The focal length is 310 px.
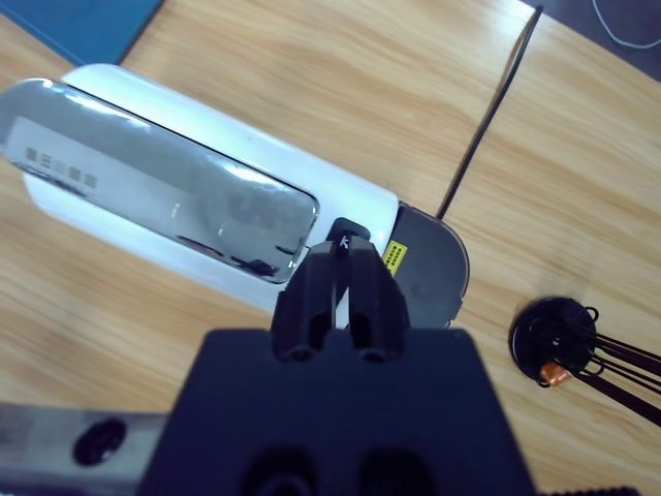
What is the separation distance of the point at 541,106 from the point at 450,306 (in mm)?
316

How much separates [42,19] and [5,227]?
25.8 centimetres

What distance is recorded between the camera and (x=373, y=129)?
14.45 inches

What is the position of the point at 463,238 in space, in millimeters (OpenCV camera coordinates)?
(154, -29, 379)

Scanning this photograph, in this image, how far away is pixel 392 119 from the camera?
0.367m

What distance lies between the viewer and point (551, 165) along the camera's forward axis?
1.228ft

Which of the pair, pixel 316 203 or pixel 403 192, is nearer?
pixel 316 203

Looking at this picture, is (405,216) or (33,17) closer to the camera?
(405,216)

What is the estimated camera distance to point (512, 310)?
38.8 cm

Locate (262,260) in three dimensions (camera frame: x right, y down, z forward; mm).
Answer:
(-39, 0, 156)

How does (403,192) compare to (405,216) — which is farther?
(403,192)

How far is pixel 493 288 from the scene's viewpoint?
38.5 cm

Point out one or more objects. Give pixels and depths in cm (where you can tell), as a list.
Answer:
- white coffee machine (197, 197): 15.1 cm
- black wire capsule holder (563, 342)

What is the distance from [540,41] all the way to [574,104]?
3.41 inches

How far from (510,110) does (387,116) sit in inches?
5.87

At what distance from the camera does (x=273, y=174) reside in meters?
0.156

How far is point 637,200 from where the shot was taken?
38.0 cm

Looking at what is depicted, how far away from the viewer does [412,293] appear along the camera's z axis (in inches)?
8.33
